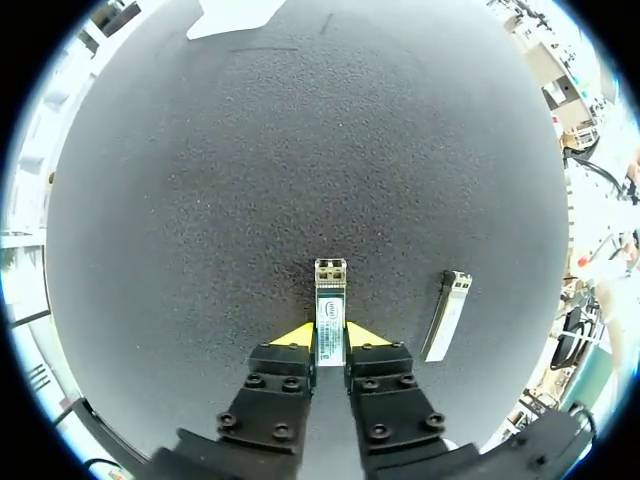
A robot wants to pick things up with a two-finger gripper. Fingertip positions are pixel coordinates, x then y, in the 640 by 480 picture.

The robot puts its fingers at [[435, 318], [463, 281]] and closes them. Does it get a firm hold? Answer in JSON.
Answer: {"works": false, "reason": "too_narrow"}

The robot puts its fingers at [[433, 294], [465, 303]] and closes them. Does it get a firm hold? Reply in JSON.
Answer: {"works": true}

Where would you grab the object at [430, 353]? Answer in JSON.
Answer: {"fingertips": [[422, 315], [464, 319]]}

